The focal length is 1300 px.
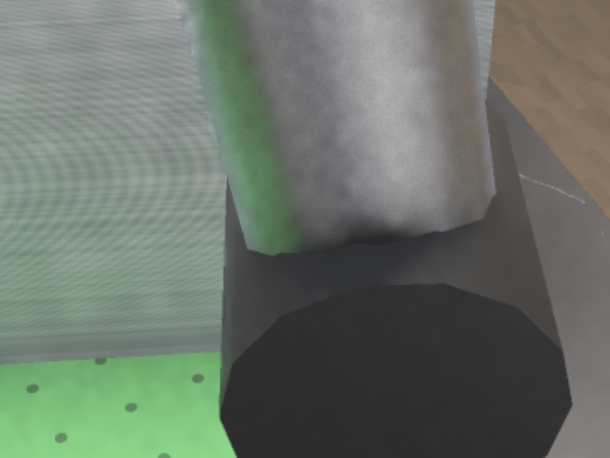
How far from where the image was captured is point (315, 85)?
0.892 ft

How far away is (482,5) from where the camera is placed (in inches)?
18.76

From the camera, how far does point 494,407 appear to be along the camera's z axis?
1.044 feet

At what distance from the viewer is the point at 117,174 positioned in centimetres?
51.5

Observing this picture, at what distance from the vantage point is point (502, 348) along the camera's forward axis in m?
0.305

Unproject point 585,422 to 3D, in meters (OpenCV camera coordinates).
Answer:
(0.119, 0.082, 0.552)

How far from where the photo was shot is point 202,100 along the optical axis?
49.5 centimetres

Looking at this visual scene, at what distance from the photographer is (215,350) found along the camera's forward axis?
23.00 inches

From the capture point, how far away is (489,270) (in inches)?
11.89

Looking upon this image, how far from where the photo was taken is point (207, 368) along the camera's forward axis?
57.7cm
